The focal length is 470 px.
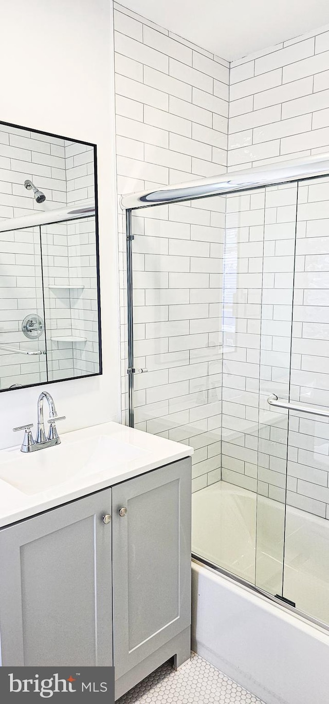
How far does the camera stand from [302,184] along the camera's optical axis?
1568 millimetres

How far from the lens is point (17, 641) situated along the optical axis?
1.29 meters

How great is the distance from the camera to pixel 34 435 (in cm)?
181

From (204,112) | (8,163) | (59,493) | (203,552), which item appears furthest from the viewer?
(204,112)

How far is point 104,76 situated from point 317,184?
3.34 ft

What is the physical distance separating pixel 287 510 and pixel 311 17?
7.01 ft

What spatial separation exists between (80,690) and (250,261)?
162cm

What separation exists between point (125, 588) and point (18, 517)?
1.80 ft

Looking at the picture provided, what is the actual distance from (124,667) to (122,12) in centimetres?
252

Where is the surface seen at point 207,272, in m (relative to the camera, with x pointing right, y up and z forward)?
(0.19, 0.35, 2.07)

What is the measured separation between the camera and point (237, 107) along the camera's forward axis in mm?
2559

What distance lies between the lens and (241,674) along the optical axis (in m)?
1.76

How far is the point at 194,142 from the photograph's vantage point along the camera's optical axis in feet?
7.87

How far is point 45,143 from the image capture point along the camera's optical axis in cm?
174

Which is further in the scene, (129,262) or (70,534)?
(129,262)

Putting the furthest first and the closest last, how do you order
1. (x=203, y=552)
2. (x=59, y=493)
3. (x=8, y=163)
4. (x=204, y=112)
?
(x=204, y=112) > (x=203, y=552) > (x=8, y=163) > (x=59, y=493)

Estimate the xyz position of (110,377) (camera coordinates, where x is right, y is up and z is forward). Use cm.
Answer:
(-24, -11, 210)

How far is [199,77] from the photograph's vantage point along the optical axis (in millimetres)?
2377

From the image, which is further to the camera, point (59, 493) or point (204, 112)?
point (204, 112)

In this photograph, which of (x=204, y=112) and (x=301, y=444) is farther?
(x=204, y=112)

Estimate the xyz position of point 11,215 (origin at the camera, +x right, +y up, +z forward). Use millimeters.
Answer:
(-536, 480, 1650)

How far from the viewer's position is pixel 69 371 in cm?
191

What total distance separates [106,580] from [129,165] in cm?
165
